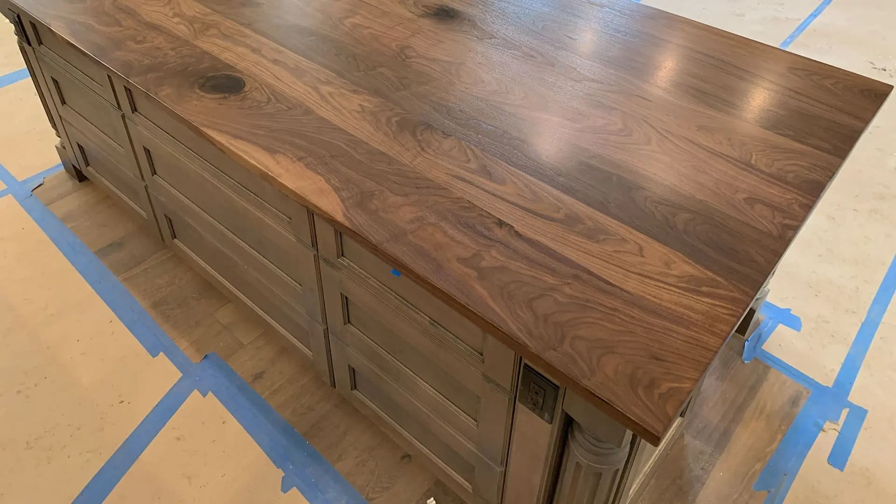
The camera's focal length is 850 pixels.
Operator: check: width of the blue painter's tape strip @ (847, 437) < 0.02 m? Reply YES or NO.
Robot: NO.
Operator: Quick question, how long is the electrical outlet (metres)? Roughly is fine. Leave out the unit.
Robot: 0.1
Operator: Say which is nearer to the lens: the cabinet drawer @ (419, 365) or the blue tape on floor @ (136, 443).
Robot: cabinet drawer
